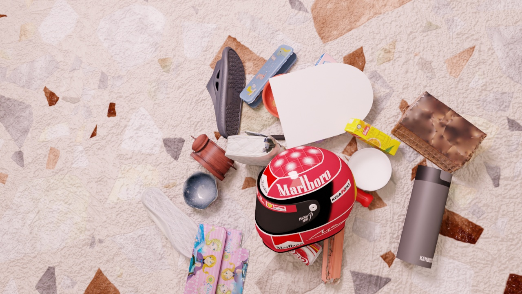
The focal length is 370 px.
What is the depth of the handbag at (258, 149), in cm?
99.8
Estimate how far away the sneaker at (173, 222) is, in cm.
109.2
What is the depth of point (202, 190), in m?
1.061
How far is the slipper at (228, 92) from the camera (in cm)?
110.4
